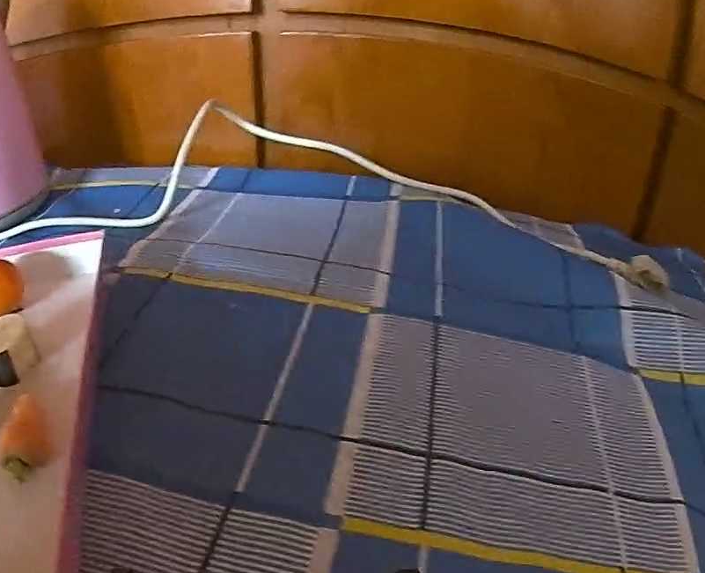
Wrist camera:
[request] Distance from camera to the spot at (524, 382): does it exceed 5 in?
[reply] yes
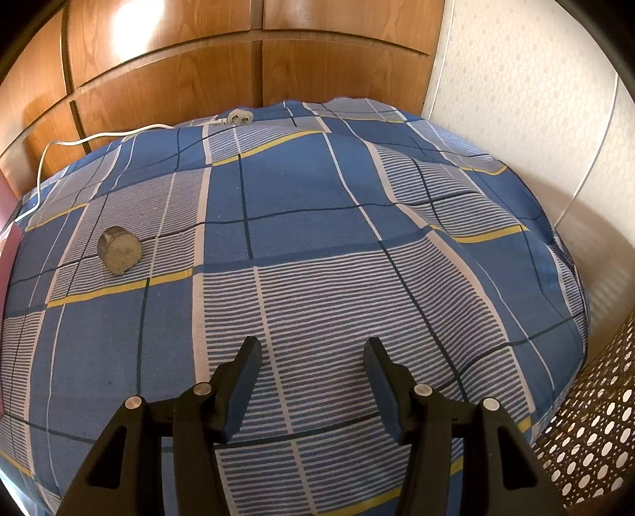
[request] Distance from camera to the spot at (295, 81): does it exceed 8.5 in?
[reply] yes
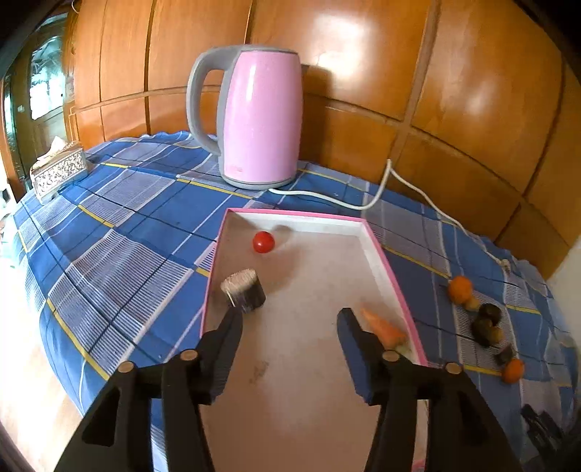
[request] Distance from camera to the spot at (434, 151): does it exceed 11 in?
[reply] yes
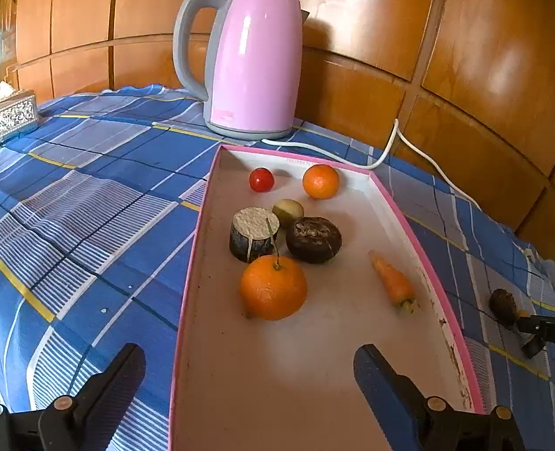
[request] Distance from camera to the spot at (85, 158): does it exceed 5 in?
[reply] yes
